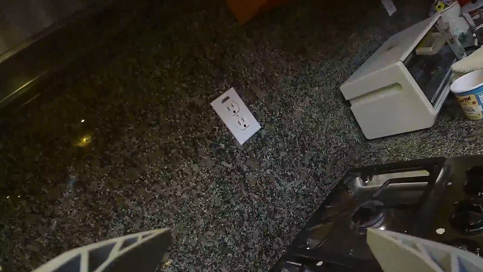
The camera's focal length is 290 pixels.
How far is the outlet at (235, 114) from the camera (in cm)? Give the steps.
Physical size ≈ 11.1 cm
Edges: (221, 95), (251, 136)
Apparent size = √((251 − 221)² + (136 − 95)²) = 51 px
Distance from the camera = focal length × physical size / apparent size = 290 × 11.1 / 51 = 63.1 cm
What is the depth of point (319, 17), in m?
0.805
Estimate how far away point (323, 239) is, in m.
0.548
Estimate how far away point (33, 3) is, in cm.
37.2
